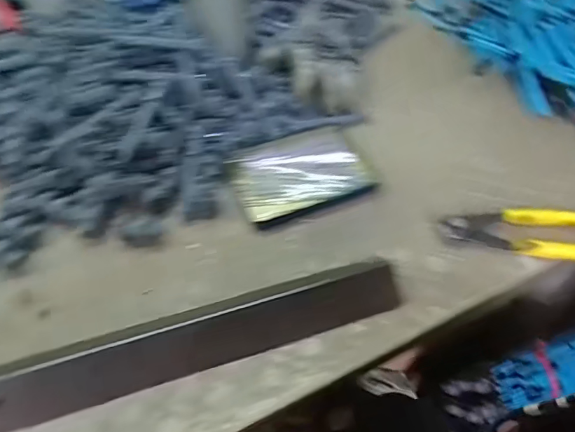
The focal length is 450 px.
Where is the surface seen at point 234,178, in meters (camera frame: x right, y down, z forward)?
(-0.048, -0.035, 0.417)

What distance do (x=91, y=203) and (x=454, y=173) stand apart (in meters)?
0.333

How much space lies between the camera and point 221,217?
0.399m

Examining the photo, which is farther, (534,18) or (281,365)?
(534,18)

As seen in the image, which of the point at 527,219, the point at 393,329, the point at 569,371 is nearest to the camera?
the point at 393,329

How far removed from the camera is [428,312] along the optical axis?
0.344 meters

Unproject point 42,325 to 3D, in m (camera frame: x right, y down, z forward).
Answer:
(-0.176, 0.079, 0.331)

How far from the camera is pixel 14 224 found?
0.376 meters

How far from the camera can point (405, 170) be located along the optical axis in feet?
1.419

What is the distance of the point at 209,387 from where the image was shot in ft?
1.011

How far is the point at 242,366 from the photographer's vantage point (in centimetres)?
31.7

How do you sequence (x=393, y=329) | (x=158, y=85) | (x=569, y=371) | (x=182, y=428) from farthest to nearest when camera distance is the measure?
(x=569, y=371), (x=158, y=85), (x=393, y=329), (x=182, y=428)

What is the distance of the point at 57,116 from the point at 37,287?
0.159 m

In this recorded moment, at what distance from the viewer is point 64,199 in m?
0.392

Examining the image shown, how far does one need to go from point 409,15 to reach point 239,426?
1.914 ft

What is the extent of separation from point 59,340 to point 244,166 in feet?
0.681

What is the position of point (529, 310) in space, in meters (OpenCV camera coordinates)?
(0.481, 0.187, 0.885)

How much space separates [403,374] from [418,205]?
0.625 meters

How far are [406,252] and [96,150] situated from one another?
0.926 ft

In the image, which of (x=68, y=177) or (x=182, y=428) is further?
(x=68, y=177)

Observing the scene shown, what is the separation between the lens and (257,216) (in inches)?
15.85

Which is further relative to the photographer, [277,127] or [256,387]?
[277,127]

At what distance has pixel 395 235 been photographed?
0.386 metres
